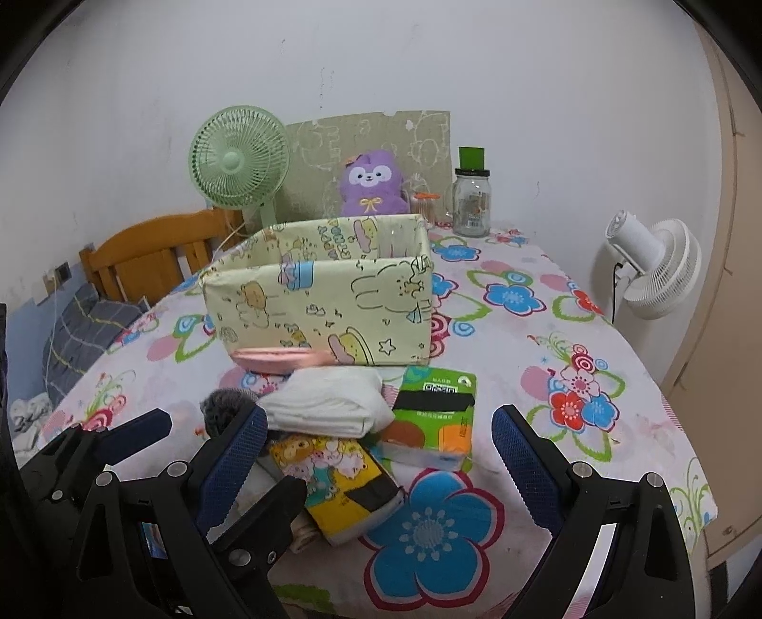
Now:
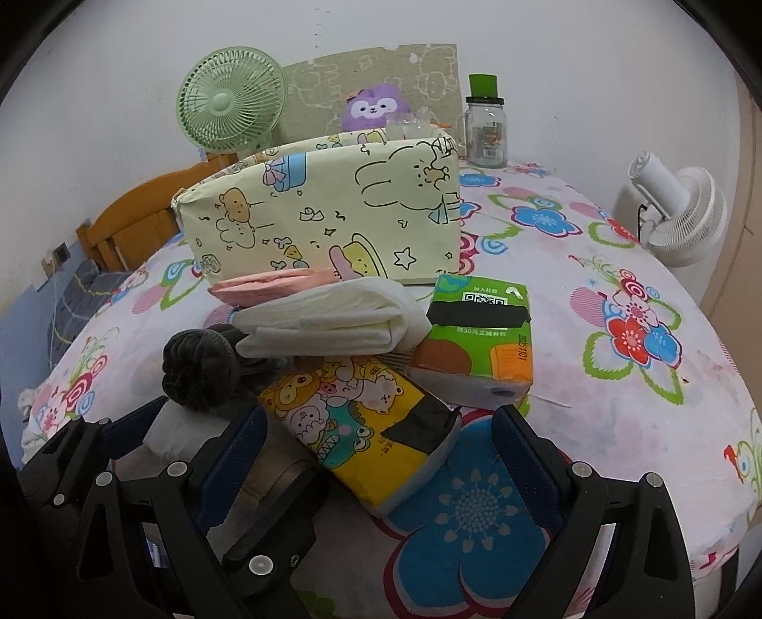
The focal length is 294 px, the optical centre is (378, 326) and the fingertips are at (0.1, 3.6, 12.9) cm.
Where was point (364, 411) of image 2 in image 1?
[338, 475]
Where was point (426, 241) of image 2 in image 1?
[404, 335]
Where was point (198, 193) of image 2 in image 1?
[222, 278]
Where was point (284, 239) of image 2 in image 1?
[292, 325]
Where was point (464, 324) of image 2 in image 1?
[422, 409]
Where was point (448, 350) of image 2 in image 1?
[409, 429]
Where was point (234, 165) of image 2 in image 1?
[243, 238]
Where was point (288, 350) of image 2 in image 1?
[294, 428]
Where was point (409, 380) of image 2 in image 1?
[373, 458]
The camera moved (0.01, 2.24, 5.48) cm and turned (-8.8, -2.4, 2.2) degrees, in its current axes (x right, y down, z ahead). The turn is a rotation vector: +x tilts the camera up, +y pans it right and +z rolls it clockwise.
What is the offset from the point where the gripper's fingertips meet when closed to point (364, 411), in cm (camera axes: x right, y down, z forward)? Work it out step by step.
Same point in image 1: (338, 475)
Lens distortion: large, but it mostly cancels out here
With the camera's turn undone = (338, 475) rotated by (8.8, 2.4, -2.2) degrees = (357, 423)
Shift in y = 423 - 411 = 12 px
Pixels from centre = 423 - 326 = 97 px
Depth = (focal length · move down - pixels from centre · move ahead) / shift = (294 · 2.24 - 97 · 5.48) / 12 = (658.56 - 531.56) / 12 = 127 / 12 = 10.6 cm
Right of the camera = (x - centre x) · depth / focal length = (364 - 378) · 10.6 / 294 = -0.5 cm
Down from the camera = (y - centre y) · depth / focal length = (411 - 326) · 10.6 / 294 = 3.1 cm
From the fingertips = (right, down, depth) - fingertips = (-0.5, 3.1, 10.6) - (0.1, 3.6, 12.9) = (-0.6, -0.5, -2.3) cm
Between the fingers? maybe
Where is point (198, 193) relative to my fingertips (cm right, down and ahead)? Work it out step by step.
Same point in image 1: (222, 278)
Lens distortion: too large to triangulate
Depth by eye ≈ 15.2 cm
Right of the camera ≈ -11.8 cm
Down from the camera ≈ -8.8 cm
From the fingertips = (right, down, depth) - fingertips = (-11.8, -8.8, 15.2) - (0.1, 3.6, 12.9) = (-11.9, -12.4, 2.3) cm
Between the fingers? no
